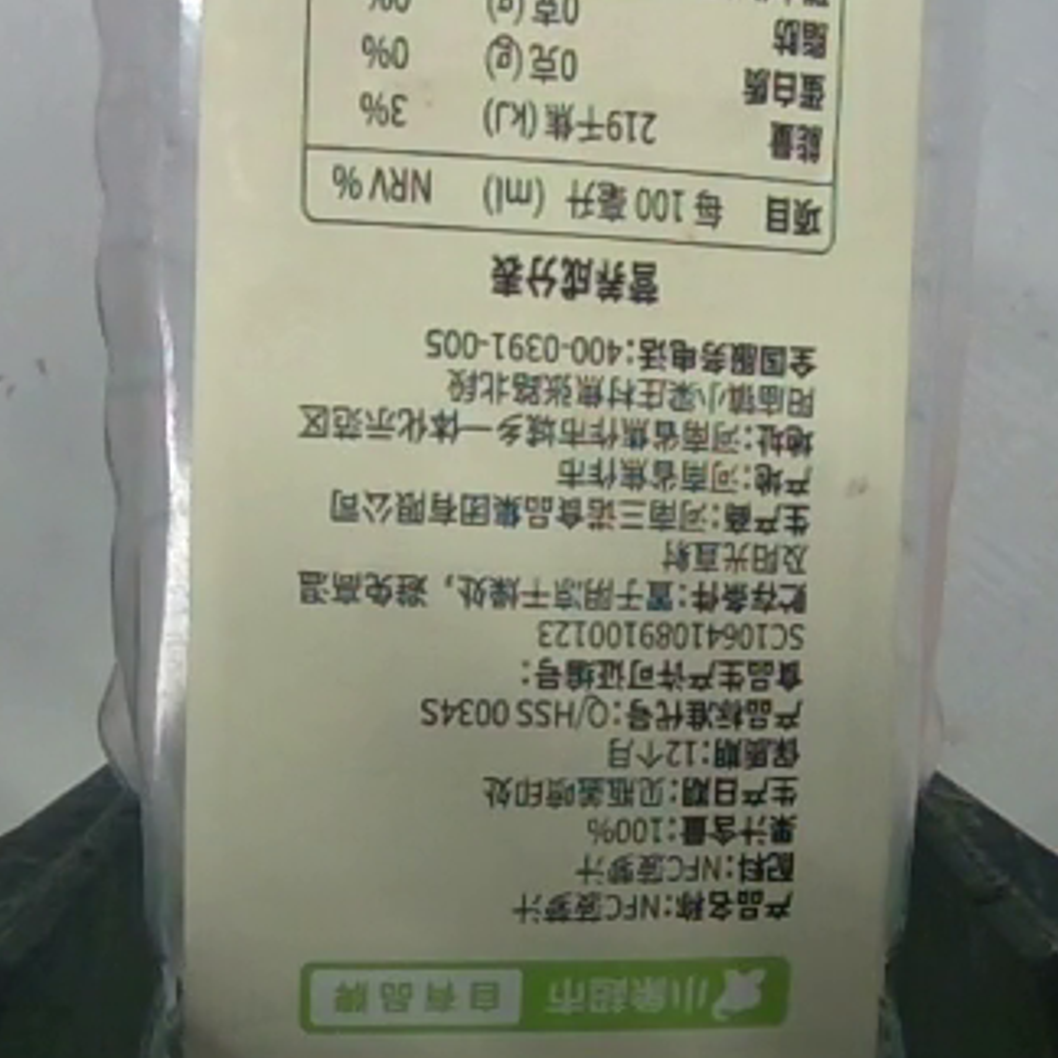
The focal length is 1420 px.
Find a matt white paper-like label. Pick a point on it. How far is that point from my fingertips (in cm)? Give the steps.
Where the fingertips would meet: at (532, 756), depth ≈ 14.9 cm
Matt white paper-like label: at (566, 4), depth ≈ 9.6 cm
Forward = object depth − fingertip depth = 9.6 − 14.9 = -5.3 cm
Right of the fingertips ≈ 0.3 cm
Down from the fingertips ≈ -5.8 cm
Total distance = √(forward² + right² + down²) = √((-5.3)² + 0.3² + (-5.8)²) = 7.9 cm
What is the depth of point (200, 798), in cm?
10.0
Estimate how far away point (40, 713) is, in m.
0.38
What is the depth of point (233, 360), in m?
0.10
